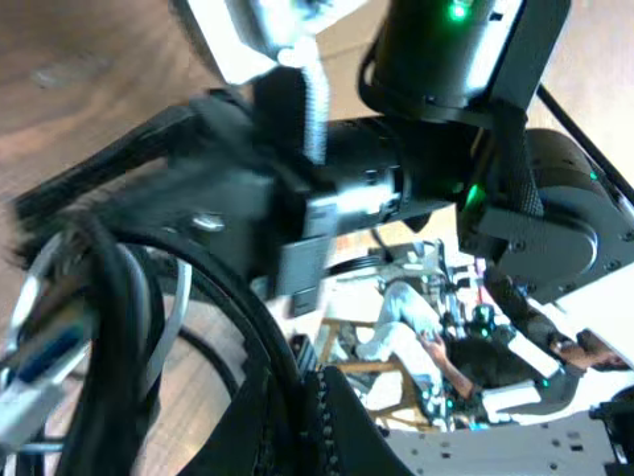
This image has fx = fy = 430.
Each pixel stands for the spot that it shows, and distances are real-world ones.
The estimated distance from the point at (385, 78) to the point at (358, 147) is 0.04 meters.
Of the point at (592, 436) and the point at (385, 78), the shallower in depth is the point at (385, 78).
Judging by eye, the point at (577, 196) is 0.18 meters from the camera.
The distance from the camera to the point at (45, 82) minus the distance to the point at (215, 21) comes out to 0.18 meters.
Weighing the point at (358, 147) against the point at (602, 317) for camera distance, the nearer is the point at (358, 147).
The point at (45, 82) and the point at (577, 196) sit about 0.35 meters from each other.
